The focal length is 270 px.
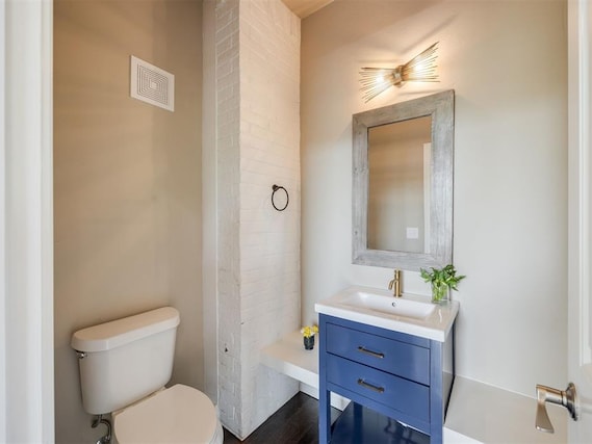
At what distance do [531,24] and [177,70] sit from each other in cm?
192

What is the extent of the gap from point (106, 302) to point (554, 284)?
2170 millimetres

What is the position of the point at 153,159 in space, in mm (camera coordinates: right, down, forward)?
(-825, -363, 1620)

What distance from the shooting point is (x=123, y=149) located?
1.50 m

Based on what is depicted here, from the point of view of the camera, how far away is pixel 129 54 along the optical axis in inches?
59.7

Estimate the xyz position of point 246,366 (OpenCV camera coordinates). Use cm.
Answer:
(-30, 88, 167)

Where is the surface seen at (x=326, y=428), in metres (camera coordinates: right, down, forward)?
(0.16, 1.10, 1.43)

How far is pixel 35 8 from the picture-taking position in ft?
1.24

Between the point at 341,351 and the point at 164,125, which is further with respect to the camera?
the point at 164,125

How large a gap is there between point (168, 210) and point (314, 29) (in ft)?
5.45

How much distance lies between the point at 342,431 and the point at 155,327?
3.97ft

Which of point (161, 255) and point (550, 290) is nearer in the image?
point (550, 290)

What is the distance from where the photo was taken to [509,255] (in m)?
1.29

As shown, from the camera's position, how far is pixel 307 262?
2051mm

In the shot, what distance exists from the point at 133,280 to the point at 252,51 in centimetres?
152

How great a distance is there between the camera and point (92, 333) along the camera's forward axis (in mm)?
1311

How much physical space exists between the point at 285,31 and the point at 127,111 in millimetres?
1206

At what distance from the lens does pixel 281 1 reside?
1.88 meters

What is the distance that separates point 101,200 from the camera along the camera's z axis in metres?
1.42

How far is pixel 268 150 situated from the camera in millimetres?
1810

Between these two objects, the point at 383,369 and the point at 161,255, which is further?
the point at 161,255
